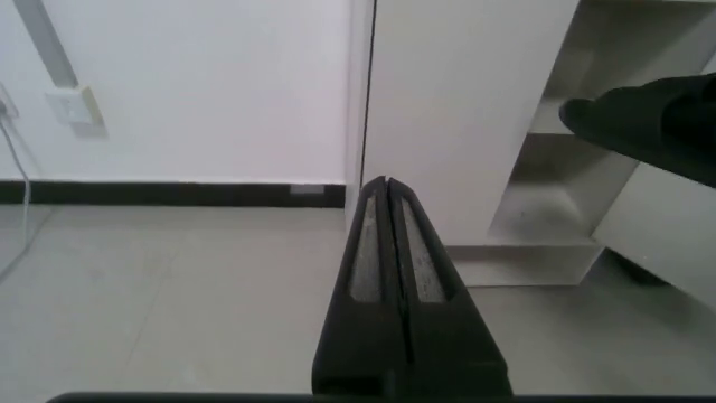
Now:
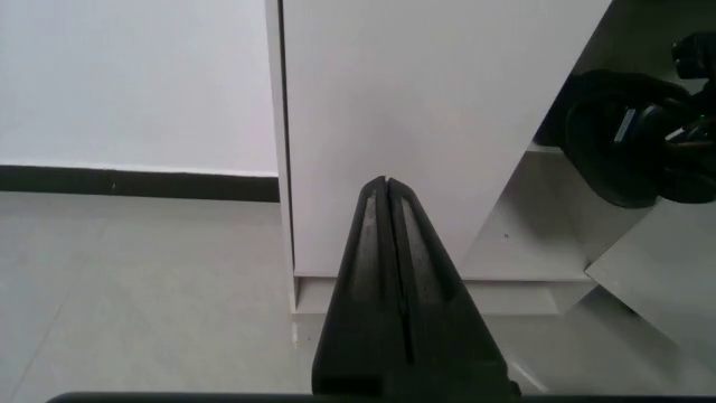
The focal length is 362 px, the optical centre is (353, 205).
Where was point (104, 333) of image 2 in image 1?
[204, 306]
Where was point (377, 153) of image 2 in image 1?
[432, 133]
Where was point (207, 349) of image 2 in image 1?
[289, 316]
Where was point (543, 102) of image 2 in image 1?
[540, 91]
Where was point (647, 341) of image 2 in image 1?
[650, 300]
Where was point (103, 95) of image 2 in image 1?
[202, 121]
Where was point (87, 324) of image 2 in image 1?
[189, 300]
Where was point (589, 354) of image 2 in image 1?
[602, 311]
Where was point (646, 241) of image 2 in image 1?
[630, 201]
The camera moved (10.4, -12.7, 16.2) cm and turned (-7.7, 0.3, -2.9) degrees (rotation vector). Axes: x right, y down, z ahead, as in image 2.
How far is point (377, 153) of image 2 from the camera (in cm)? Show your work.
Same point in image 1: (432, 133)
Lens distortion: small
With the camera's turn undone = (432, 133) rotated by (7.7, -0.3, 2.9) degrees = (438, 85)
Parallax in y = 85 - 153 = -68 px
Pixels from centre = 85 - 205 = -120 px
Depth = (focal length * move down - pixels from centre * move ahead) / parallax = (362 * (-12.7) - (-120) * 16.2) / (-68) = (-4597.4 - (-1944)) / (-68) = -2653.4 / (-68) = 39.0 cm
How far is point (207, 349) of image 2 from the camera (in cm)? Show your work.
Same point in image 1: (289, 316)
Lens distortion: small
With the camera's turn undone = (289, 316) rotated by (7.7, -0.3, 2.9) degrees = (285, 261)
Parallax in y = 261 - 349 = -88 px
Pixels from centre = 261 - 205 = 56 px
Depth = (focal length * move down - pixels from centre * move ahead) / parallax = (362 * (-12.7) - 56 * 16.2) / (-88) = (-4597.4 - 907.2) / (-88) = -5504.6 / (-88) = 62.6 cm
